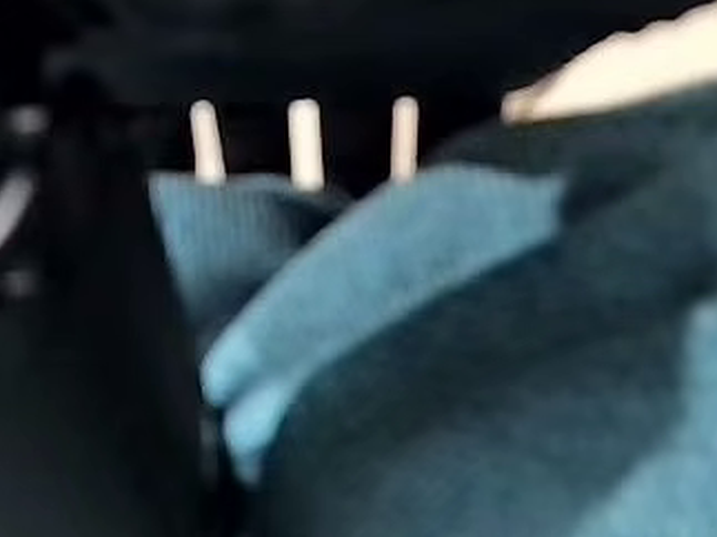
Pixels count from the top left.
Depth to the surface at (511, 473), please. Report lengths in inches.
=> Approximately 3.2 inches
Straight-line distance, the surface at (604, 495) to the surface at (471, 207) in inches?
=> Approximately 1.7 inches
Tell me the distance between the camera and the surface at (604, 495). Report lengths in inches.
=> Approximately 2.9 inches
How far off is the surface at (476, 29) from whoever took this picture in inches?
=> Approximately 2.9 inches
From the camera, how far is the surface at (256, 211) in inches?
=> Approximately 4.3 inches
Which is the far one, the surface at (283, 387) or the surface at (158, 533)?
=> The surface at (283, 387)
